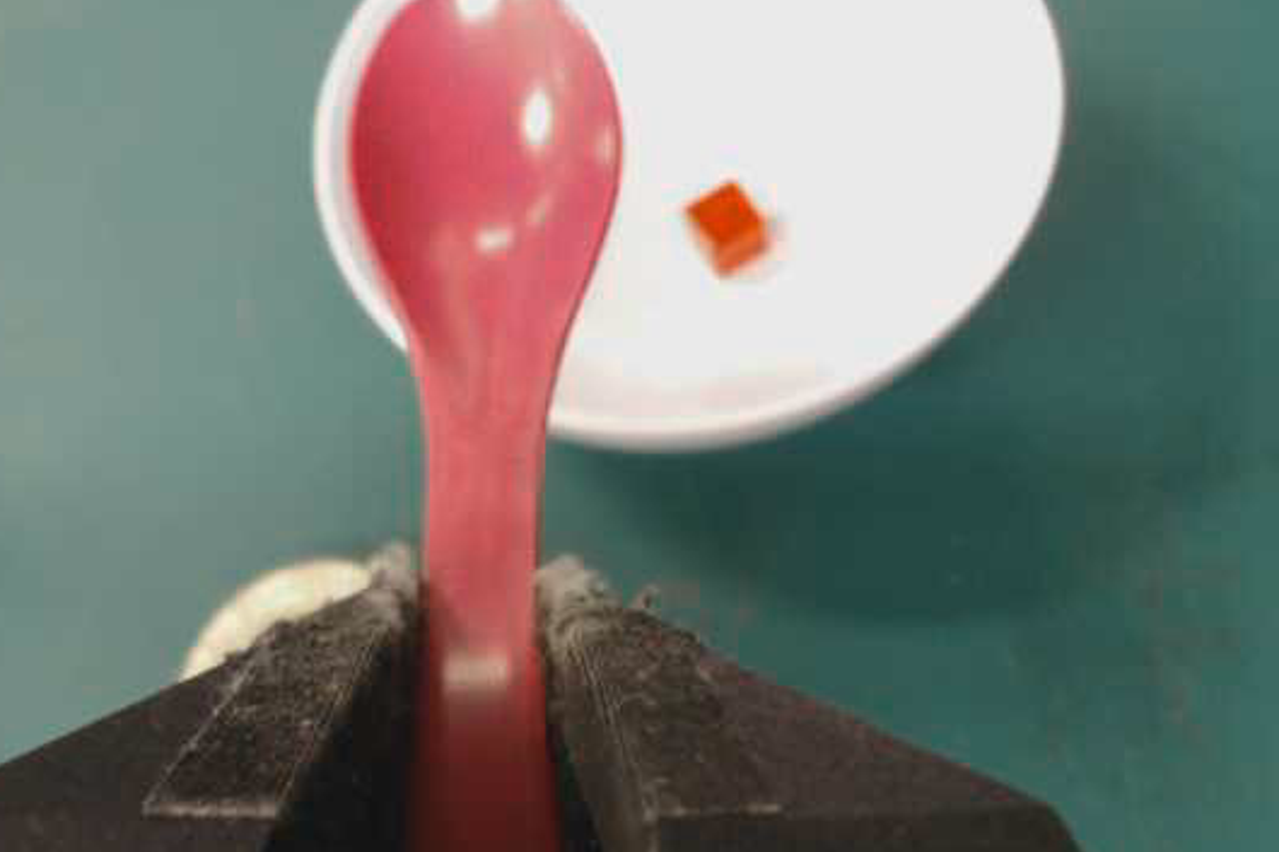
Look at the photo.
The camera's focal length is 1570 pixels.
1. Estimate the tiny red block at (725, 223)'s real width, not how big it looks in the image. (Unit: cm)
Around 1.7cm, I'd say.
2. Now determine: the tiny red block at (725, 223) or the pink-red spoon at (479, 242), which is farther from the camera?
The tiny red block.
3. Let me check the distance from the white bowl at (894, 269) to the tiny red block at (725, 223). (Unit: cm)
About 4.1cm apart.
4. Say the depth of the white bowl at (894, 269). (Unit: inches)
It's 14.1in away.
